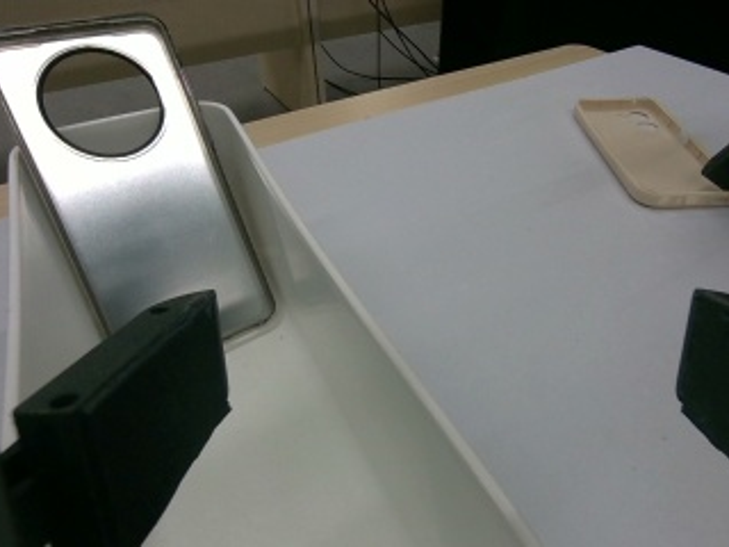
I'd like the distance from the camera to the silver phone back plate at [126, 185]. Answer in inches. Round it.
Roughly 10 in.
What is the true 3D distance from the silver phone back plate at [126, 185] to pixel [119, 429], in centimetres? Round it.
It comes to 21 cm.
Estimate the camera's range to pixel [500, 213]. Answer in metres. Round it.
It's 0.35 m away.
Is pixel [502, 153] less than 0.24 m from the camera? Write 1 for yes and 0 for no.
0
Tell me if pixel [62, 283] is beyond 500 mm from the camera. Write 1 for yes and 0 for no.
0
